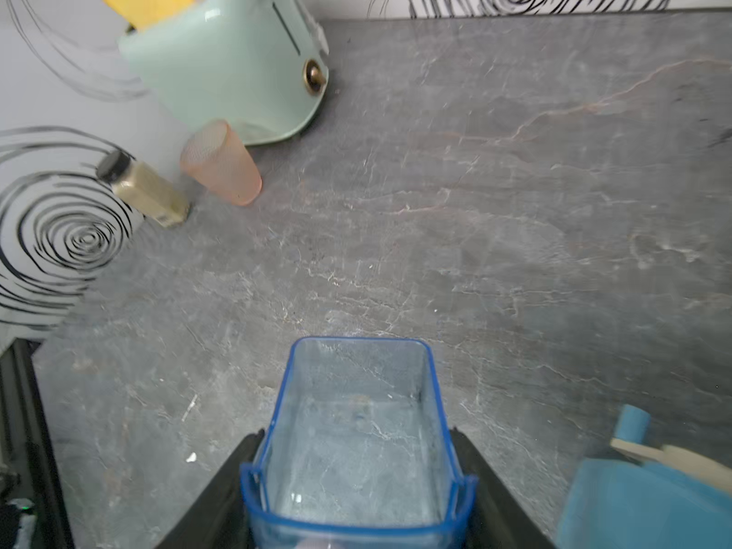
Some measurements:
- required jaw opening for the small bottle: 5.3 centimeters
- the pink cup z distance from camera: 35.3 centimeters
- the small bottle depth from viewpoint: 40.6 centimeters
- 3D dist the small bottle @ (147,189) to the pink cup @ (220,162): 13.2 centimeters
